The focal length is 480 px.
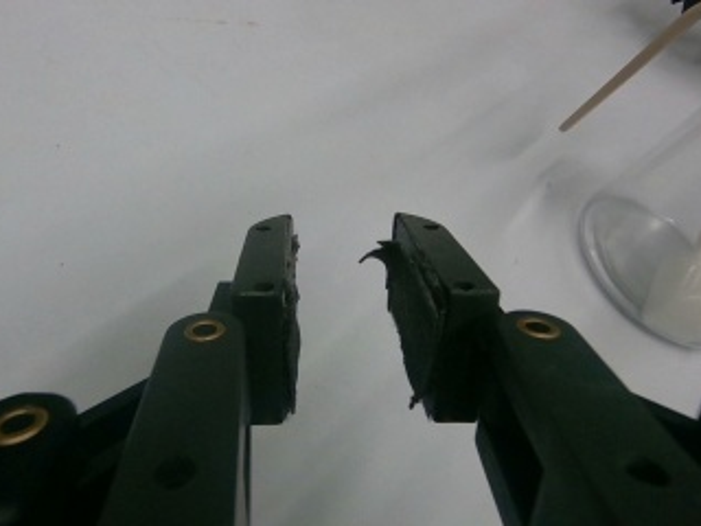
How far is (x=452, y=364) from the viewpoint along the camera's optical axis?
7.2cm

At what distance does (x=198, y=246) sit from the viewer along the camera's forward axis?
151mm

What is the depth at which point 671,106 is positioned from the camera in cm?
32.5

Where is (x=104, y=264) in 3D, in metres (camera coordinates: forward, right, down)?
(0.136, -0.074, 0.000)

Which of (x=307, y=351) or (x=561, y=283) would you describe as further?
(x=561, y=283)

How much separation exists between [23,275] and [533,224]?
0.194 meters

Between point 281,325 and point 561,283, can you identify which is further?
point 561,283

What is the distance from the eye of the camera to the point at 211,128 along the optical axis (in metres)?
0.179

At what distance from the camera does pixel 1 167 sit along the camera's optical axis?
14.0cm

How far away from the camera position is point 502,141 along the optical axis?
0.789 ft

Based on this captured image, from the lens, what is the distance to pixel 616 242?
228mm

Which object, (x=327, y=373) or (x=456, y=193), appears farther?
(x=456, y=193)

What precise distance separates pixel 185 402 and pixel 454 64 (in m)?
0.253

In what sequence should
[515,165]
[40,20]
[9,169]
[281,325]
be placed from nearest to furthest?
[281,325] → [9,169] → [40,20] → [515,165]

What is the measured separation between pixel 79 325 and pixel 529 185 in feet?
0.644

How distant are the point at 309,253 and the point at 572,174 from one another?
15.4 centimetres

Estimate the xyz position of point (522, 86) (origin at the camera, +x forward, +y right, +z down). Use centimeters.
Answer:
(27.5, 9.5, -9.9)

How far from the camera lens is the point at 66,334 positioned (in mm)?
123

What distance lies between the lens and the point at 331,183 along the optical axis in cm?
18.6

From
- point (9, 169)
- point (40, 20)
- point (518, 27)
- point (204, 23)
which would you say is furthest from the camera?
point (518, 27)

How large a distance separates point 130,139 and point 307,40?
10.9 centimetres

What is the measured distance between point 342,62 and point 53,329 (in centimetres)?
17.5

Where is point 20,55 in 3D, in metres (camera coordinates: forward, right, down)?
(0.165, -0.123, -0.077)
